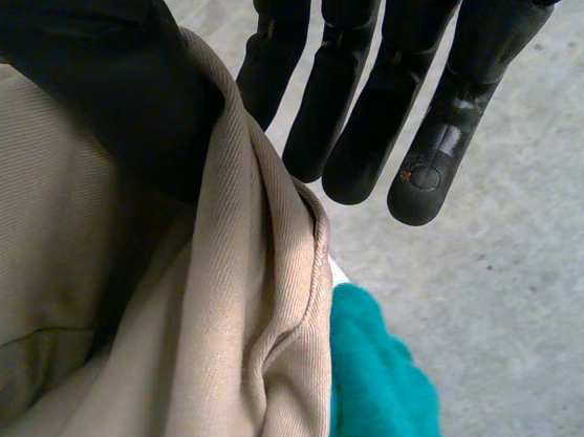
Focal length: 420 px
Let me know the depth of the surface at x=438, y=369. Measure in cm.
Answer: 74.7 cm
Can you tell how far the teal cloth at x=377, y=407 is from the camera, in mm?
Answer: 267 mm
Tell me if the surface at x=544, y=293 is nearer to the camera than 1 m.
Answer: yes
